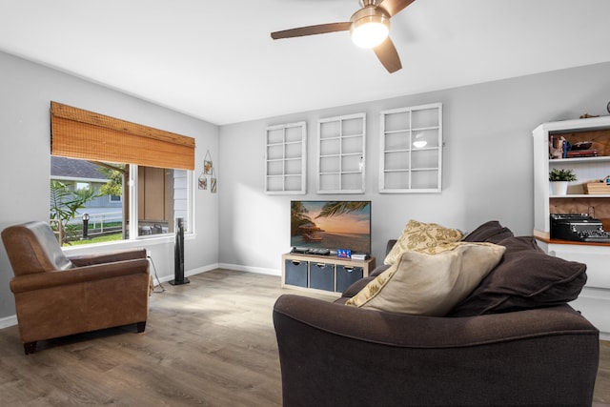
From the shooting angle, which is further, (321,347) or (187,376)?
(187,376)

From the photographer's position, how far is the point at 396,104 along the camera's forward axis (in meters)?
3.74

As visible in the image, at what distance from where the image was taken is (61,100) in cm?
306

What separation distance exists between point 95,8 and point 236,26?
96 cm

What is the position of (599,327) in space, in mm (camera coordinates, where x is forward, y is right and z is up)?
(2518, 2519, -1058)

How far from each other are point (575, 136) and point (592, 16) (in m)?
1.21

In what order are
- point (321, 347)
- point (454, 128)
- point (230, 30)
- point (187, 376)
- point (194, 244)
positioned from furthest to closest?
point (194, 244), point (454, 128), point (230, 30), point (187, 376), point (321, 347)

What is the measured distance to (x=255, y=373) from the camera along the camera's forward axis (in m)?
1.96

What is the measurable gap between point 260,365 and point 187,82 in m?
2.97

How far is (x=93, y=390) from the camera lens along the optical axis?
179 cm

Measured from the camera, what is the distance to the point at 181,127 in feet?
14.5

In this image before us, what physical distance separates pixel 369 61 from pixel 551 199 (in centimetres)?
237

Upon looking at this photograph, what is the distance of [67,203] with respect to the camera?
3.29 metres

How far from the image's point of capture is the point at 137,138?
378 cm

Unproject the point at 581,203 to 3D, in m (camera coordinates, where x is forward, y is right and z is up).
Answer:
(2.97, 2.79, 0.00)

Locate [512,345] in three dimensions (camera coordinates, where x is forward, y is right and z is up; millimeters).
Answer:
(834, 587, -402)

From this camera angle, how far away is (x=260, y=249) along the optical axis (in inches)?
186

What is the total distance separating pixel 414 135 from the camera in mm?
3646

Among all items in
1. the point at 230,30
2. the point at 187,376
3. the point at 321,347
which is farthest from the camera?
the point at 230,30

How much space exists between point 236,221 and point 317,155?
5.89 ft

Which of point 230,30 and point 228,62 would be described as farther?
point 228,62

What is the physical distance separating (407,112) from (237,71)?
2.08 meters
